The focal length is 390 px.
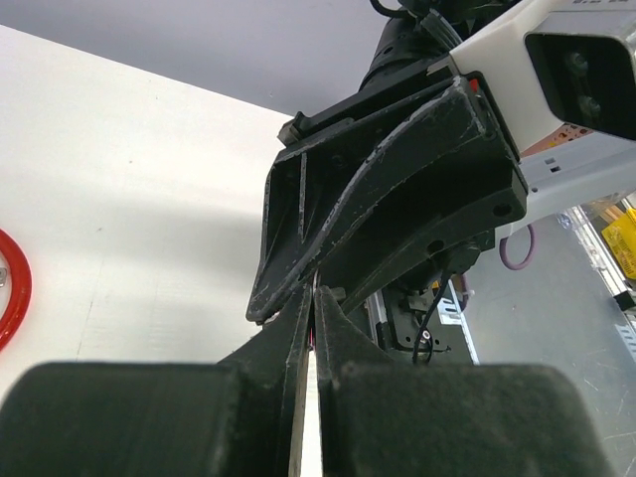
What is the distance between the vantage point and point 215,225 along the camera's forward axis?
413 mm

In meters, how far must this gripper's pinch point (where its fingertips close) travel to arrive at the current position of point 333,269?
0.03

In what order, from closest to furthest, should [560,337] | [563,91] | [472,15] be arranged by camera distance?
[563,91], [472,15], [560,337]

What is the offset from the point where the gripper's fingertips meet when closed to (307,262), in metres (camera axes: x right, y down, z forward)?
(-0.002, -0.011, 0.010)

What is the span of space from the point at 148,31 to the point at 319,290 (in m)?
0.54

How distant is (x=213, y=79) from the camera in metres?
0.58

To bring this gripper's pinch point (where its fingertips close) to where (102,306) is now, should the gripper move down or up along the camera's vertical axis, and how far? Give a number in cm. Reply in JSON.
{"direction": "down", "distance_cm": 3.3}

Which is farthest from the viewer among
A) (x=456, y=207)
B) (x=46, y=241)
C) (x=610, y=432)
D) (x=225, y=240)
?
(x=610, y=432)

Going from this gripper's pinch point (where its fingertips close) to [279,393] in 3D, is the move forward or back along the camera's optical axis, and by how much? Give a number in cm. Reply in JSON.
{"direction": "back", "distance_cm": 10.5}

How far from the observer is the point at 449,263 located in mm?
383

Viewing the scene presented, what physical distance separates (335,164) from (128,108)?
0.39 m

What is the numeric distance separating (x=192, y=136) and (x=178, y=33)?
0.558 ft

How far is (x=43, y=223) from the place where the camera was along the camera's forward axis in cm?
33.7

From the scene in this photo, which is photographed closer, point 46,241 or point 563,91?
point 563,91

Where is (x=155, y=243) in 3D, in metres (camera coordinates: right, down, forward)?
(-0.159, 0.000, 0.371)

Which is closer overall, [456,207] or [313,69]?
[456,207]

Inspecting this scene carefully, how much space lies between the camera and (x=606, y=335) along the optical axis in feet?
2.00

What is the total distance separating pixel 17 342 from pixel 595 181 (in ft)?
1.58

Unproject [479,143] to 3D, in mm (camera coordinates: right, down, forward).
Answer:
(64, -40, 154)

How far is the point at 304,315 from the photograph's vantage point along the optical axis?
111 millimetres

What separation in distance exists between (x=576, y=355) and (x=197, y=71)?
69.3 cm

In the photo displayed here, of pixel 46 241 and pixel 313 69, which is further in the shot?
pixel 313 69

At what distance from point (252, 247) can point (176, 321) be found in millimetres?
115

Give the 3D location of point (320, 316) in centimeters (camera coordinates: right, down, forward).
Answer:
(0.0, 2.0, 10.9)

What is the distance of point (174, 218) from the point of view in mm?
397

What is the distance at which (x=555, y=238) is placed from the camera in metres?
0.72

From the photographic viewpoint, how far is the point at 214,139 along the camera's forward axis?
48.7 centimetres
